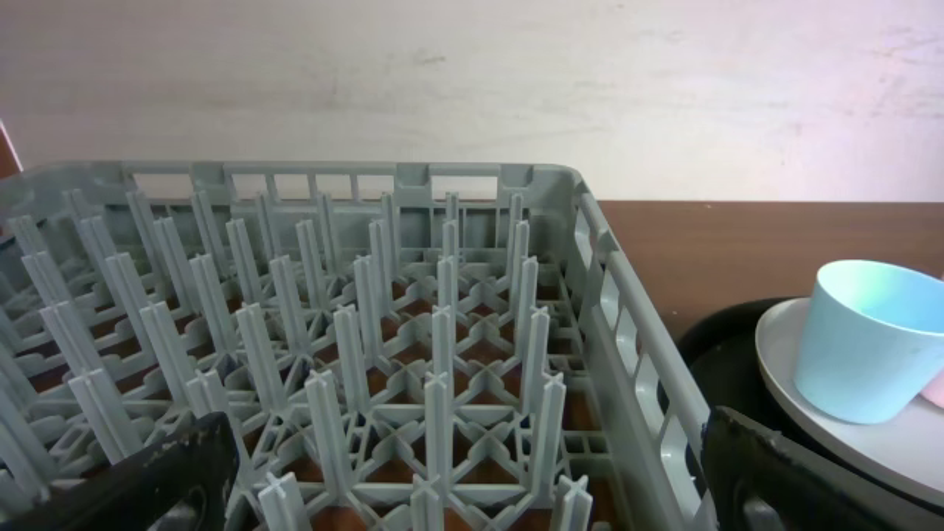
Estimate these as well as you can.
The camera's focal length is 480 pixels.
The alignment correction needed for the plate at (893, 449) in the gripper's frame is 25.8 cm right and 15.6 cm down.
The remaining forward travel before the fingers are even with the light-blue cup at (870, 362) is 15.0 cm.
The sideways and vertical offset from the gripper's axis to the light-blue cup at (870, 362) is 22.9 cm right and 9.7 cm down.
